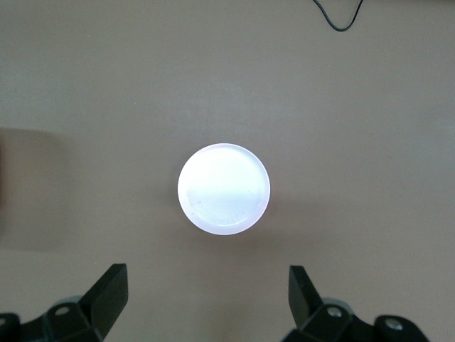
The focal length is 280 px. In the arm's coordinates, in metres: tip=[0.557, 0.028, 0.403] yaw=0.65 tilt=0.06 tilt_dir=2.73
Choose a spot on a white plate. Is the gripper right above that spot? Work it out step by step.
White plate: pixel (224, 188)
Where the gripper would land: (228, 188)
Error right in the image ≈ -0.008 m
Error up in the image ≈ 0.001 m
Image right, in the arm's axes = (cos(yaw), sin(yaw)) = (cos(0.65), sin(0.65)) = (0.796, 0.605)
Image up, in the arm's axes = (-sin(yaw), cos(yaw)) = (-0.605, 0.796)
Move = error right * image right + error up * image up = -0.008 * (0.796, 0.605) + 0.001 * (-0.605, 0.796) = (-0.007, -0.004) m
Target = tip + move = (0.557, 0.028) + (-0.007, -0.004) = (0.550, 0.024) m
Distance to move = sqrt((-0.007)^2 + (-0.004)^2) = 0.008 m
Lined up (within 0.02 m)? 0.008 < 0.02, so yes
